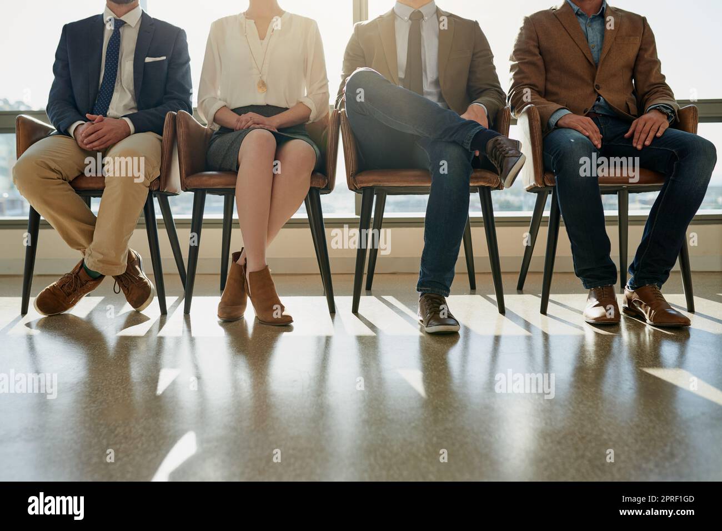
Q1. distance from the chair seat cushion located at (419, 178) to the rolled-up blouse sleeve located at (211, 81)?
A1. 2.6 feet

Q2. The beige chino trousers — how wide is it in reality?
A2. 1.4 feet

Q3. Any idea how wide the brown leather sneaker located at (65, 291) is?
A3. 0.3 feet

Q4. Among the brown suede ankle boot located at (234, 292) and the chair seat cushion located at (419, 178), which one is larger lengthwise?
A4. the chair seat cushion

Q5. is the brown suede ankle boot located at (234, 292) over 0.1 feet wide
A5. yes

